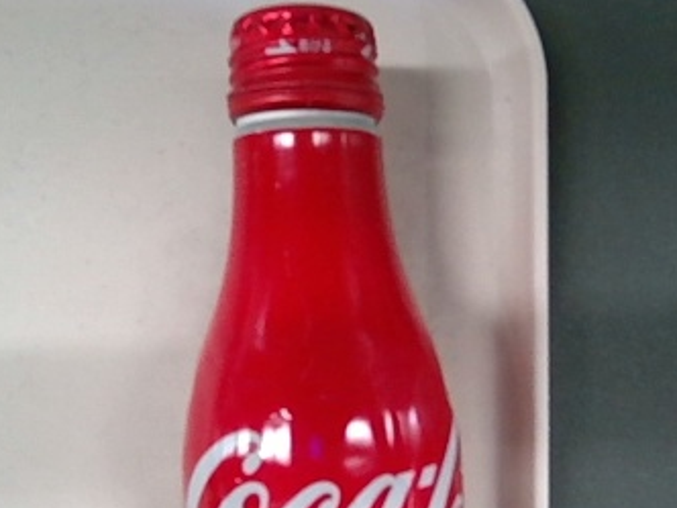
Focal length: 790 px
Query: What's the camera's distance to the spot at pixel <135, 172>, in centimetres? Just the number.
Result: 18.2
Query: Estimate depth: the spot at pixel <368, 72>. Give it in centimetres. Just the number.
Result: 14.5
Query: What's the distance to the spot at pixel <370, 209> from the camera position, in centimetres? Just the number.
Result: 14.1
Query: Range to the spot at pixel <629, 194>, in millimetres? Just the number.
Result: 183
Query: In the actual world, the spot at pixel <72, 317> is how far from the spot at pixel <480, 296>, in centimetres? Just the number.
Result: 9.3
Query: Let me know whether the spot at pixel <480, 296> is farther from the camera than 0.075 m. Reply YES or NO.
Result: YES
